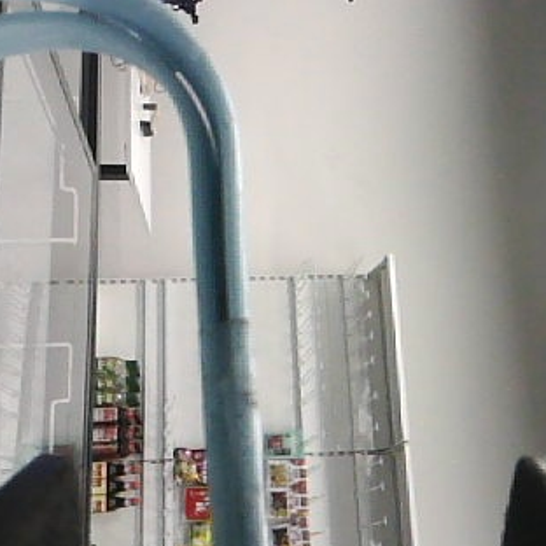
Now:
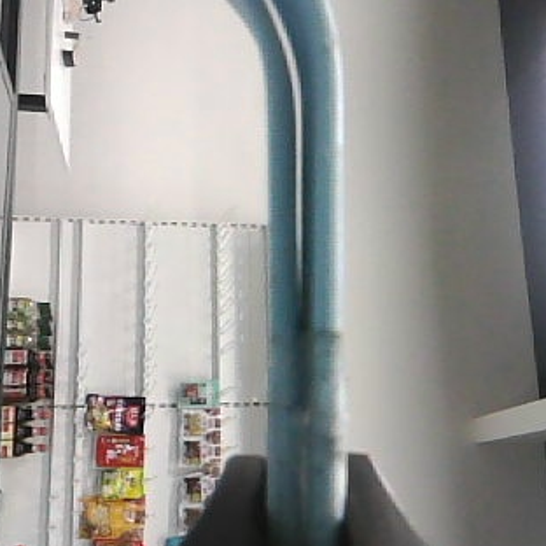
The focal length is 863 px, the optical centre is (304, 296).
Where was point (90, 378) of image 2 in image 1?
[177, 433]
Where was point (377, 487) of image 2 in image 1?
on the gripper
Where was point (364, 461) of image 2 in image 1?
moved
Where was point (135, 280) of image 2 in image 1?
hidden
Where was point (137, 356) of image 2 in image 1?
hidden
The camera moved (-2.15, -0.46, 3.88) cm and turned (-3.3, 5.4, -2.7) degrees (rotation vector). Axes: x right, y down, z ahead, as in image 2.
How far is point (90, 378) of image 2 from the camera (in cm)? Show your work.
In image 1: (177, 433)
Lens distortion: small
Without the rotation = (177, 433) rotated by (3.3, -5.4, 2.7) degrees = (88, 376)
Parallax in x = 88 - 90 = -2 px, too small to triangulate
Depth by eye ≈ 409.8 cm
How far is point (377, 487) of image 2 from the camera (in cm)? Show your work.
In image 1: it moves with the camera, so can't triangulate
Depth by eye ≈ 10.8 cm
